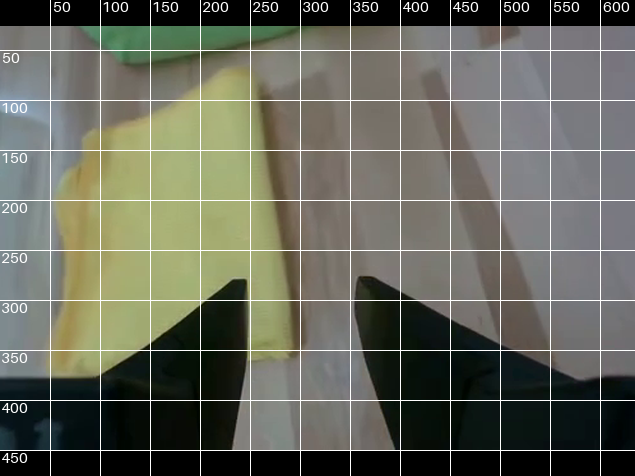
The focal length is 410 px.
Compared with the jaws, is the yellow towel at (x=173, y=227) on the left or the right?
left
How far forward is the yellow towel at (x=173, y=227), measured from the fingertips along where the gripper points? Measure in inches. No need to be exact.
5
